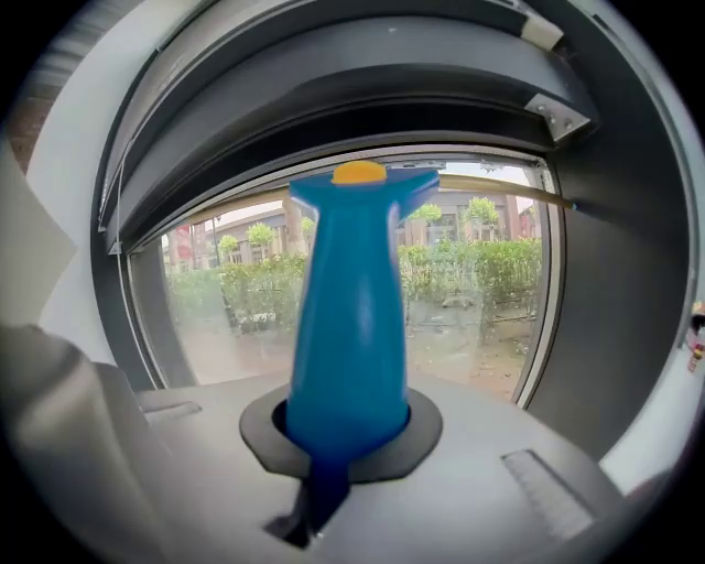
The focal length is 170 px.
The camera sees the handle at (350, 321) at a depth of 4.8 centimetres.
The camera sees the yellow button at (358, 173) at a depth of 7.9 centimetres.
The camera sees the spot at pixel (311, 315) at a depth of 5.4 centimetres.
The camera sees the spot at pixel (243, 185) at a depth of 14.0 centimetres.
